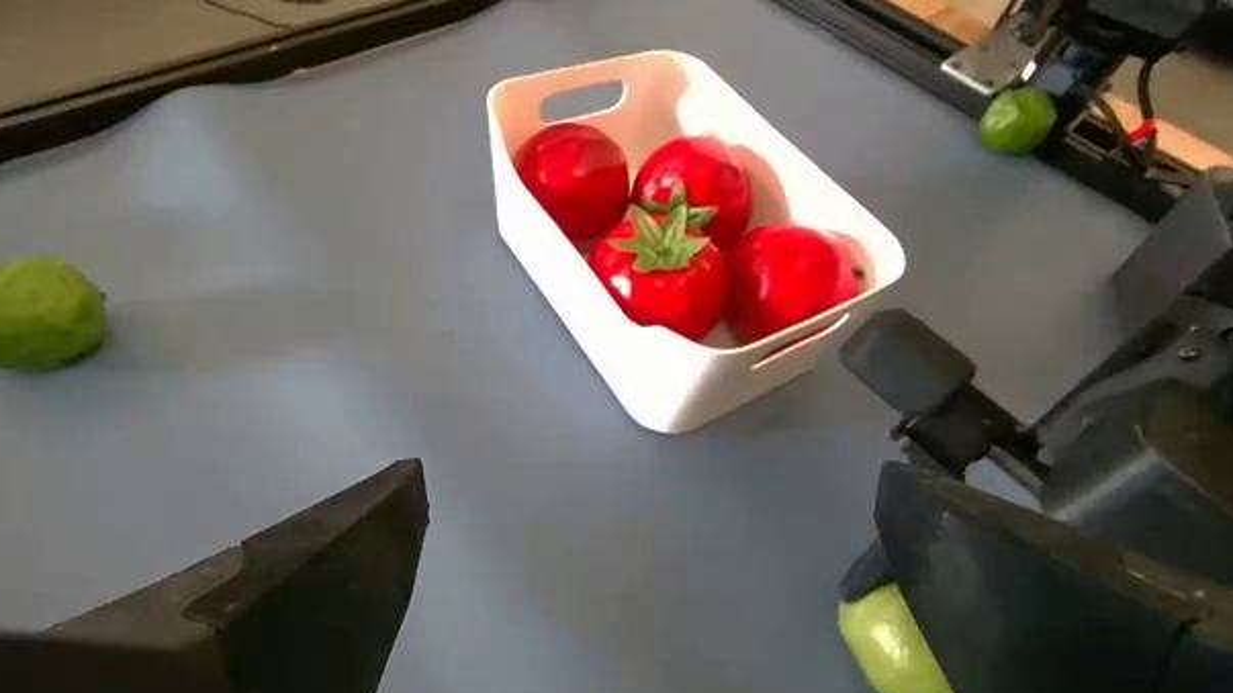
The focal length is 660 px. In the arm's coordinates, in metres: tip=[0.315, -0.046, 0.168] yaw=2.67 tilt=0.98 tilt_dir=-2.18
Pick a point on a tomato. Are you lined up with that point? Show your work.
Tomato: at (573, 170)
Where the gripper would land, going straight down: (528, 689)
Offset right in the image ≈ 0.002 m
Offset up in the image ≈ 0.236 m
Image right, in the arm's axes = (cos(yaw), sin(yaw)) = (cos(2.67), sin(2.67)) = (-0.891, 0.454)
Image up, in the arm's axes = (-sin(yaw), cos(yaw)) = (-0.454, -0.891)
Move = offset right × image right + offset up × image up = 0.002 × (-0.891, 0.454) + 0.236 × (-0.454, -0.891) = (-0.109, -0.209) m
Target = tip + move = (0.315, -0.046) + (-0.109, -0.209) = (0.206, -0.255) m
Distance to move = √((-0.109)² + (-0.209)²) = 0.236 m
Lined up (within 0.02 m)? 0.236 ≥ 0.02, so no
